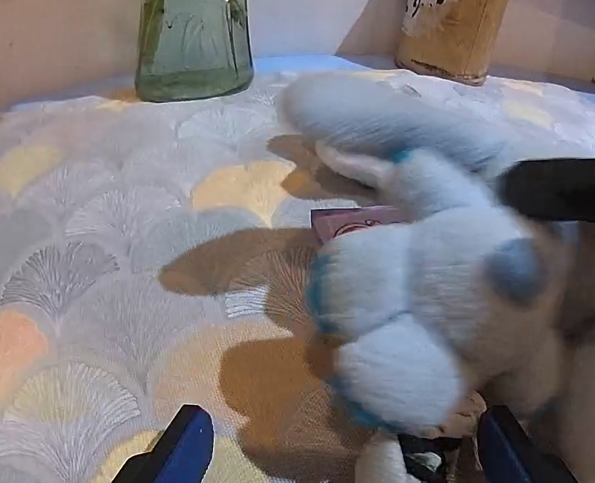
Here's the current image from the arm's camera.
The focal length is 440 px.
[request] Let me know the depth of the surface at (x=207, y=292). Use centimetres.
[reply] 17 centimetres from the camera.
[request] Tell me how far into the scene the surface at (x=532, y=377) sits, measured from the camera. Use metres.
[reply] Approximately 0.09 metres.
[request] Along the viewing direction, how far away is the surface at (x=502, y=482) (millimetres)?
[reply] Approximately 81 millimetres.
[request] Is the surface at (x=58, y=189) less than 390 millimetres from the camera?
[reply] Yep
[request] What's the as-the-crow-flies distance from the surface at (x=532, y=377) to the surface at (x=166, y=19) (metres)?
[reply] Roughly 0.31 metres.
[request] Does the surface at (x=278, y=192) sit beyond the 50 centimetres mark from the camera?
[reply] Nope
